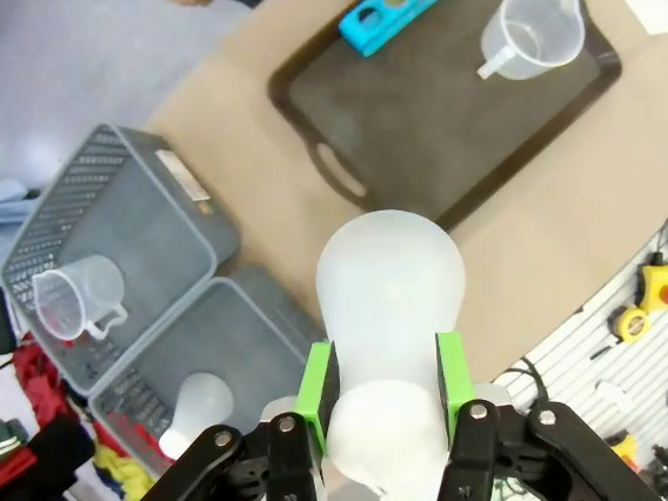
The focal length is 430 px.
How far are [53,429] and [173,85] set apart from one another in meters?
1.373

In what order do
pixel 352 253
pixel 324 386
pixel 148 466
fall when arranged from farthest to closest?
pixel 148 466, pixel 352 253, pixel 324 386

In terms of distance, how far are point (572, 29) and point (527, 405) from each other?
2.101 ft

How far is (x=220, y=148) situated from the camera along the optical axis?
1.770ft

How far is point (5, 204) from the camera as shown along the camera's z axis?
121.1 cm

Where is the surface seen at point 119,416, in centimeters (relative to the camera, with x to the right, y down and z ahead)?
(-31.0, 23.8, 53.0)

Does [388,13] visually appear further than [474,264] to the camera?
No

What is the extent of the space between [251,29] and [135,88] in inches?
46.75

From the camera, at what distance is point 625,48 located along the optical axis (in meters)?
0.448

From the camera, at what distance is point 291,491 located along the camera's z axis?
0.080 meters

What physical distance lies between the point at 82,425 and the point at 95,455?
0.154m

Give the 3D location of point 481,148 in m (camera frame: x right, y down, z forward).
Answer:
(0.183, -0.126, 0.500)

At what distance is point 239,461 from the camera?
9.6cm

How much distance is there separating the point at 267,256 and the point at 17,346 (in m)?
1.405

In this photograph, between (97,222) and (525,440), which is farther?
(97,222)

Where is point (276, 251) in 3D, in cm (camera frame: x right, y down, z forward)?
(-7.5, 0.1, 55.9)

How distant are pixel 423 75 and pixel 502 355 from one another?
39.1 centimetres

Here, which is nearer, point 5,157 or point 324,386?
point 324,386

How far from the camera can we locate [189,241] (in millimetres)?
561

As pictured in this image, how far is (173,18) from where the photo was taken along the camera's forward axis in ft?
4.502

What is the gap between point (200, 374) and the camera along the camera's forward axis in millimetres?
591

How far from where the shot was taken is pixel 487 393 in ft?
0.381

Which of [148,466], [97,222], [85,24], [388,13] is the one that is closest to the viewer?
[388,13]
